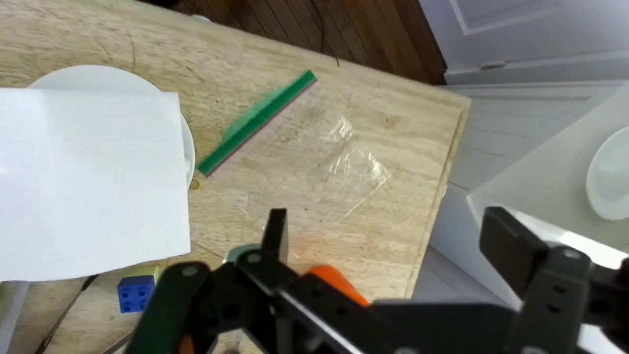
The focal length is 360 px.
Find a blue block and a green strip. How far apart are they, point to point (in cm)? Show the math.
Blue block: pixel (136, 286), depth ≈ 37.3 cm
Green strip: pixel (278, 99), depth ≈ 40.4 cm
Difference across the image ≈ 24.7 cm
Depth difference = 40.4 - 37.3 = 3.1 cm
Distance = √(difference across the image² + depth difference²) = √(24.7² + 3.1²) = 24.9 cm
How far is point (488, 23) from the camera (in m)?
1.106
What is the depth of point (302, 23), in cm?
127.1
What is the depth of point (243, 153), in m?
0.410
